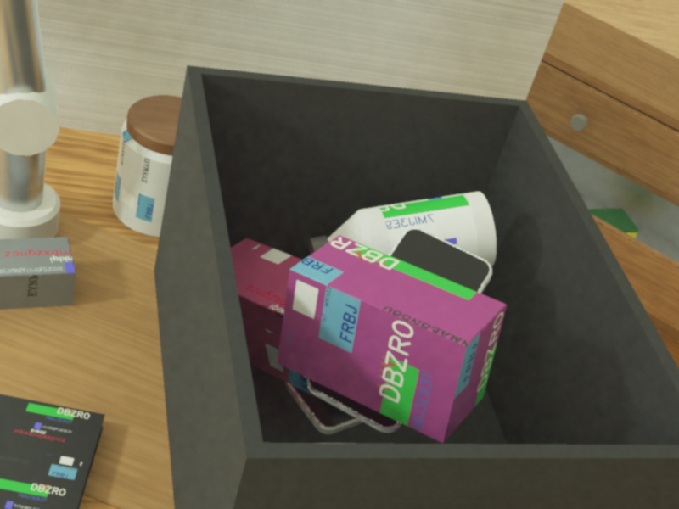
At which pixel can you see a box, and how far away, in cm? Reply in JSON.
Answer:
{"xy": [390, 335], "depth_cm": 69.6}

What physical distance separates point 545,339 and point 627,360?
124mm

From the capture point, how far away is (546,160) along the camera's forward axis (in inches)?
35.21

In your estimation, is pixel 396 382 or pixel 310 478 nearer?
pixel 310 478

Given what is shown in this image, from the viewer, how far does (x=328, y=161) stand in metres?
0.949

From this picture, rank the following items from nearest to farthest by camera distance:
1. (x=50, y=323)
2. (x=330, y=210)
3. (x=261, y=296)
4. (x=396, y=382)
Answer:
(x=396, y=382), (x=261, y=296), (x=50, y=323), (x=330, y=210)

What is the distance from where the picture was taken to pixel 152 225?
1.031 m

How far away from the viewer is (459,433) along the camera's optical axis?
93.2cm

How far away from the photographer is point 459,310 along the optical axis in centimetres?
70.2

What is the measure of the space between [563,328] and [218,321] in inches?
11.98

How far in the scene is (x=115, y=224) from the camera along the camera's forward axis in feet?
3.440

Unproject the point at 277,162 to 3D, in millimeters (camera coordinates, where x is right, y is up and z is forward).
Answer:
(-54, 79, 940)

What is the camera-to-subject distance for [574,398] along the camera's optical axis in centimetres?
82.9

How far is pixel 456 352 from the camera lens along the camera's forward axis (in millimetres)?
674

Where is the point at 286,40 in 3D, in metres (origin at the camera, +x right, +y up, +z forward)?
(-0.061, 0.247, 1.257)

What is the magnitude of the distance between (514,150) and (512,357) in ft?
0.592

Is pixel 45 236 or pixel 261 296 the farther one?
pixel 45 236

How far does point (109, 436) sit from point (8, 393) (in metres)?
0.089
